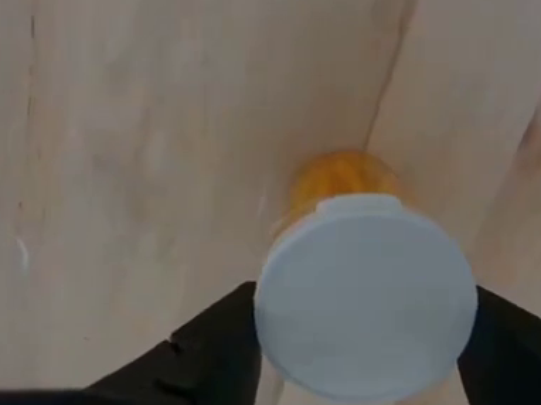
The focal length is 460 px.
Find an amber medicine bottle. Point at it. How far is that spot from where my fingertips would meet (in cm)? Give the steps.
Where the fingertips would meet: pixel (359, 310), depth ≈ 11.0 cm
Amber medicine bottle: pixel (363, 295), depth ≈ 9.6 cm
Ahead = object depth - fingertip depth = 9.6 - 11.0 = -1.4 cm
Right of the fingertips ≈ 0.0 cm
Down from the fingertips ≈ -0.5 cm
Straight-line distance = sqrt(ahead^2 + right^2 + down^2) = sqrt((-1.4)^2 + 0.0^2 + (-0.5)^2) = 1.5 cm
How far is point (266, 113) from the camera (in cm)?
14.7
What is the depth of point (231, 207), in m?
0.158
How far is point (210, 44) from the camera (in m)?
0.138
